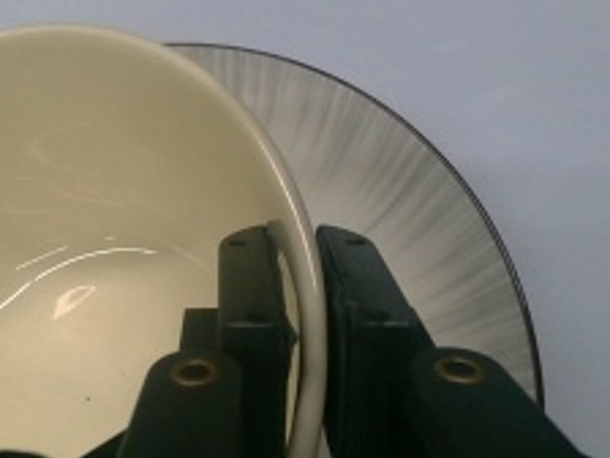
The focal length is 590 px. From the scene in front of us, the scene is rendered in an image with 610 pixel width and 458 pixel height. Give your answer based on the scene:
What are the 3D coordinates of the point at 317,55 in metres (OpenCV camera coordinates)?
(0.004, -0.059, 0.203)

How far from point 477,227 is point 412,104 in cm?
6.3

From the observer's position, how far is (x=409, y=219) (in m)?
0.16

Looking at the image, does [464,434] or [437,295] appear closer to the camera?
[464,434]

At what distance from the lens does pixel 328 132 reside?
0.535 feet

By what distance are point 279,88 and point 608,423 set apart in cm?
12.1

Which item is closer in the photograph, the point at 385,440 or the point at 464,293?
the point at 385,440

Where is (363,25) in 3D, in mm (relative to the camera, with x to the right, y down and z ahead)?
(19, -70, 207)

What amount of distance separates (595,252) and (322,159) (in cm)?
8.1

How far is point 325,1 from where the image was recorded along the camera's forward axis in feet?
0.70

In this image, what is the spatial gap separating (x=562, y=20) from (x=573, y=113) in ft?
0.12

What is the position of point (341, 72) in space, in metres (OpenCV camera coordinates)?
(0.012, -0.052, 0.200)

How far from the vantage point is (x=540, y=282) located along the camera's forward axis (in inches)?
6.78

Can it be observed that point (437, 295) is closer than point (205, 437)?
No

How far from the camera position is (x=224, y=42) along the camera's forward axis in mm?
207

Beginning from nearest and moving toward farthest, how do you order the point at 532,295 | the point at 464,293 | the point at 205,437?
the point at 205,437, the point at 464,293, the point at 532,295

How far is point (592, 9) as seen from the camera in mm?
207

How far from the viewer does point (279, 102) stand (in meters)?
0.17

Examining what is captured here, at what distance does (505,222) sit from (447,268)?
40 millimetres

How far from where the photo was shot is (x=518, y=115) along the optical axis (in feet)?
0.63

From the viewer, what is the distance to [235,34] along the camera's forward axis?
208 millimetres

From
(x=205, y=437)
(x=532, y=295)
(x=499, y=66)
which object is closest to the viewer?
(x=205, y=437)

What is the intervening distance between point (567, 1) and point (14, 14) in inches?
7.86
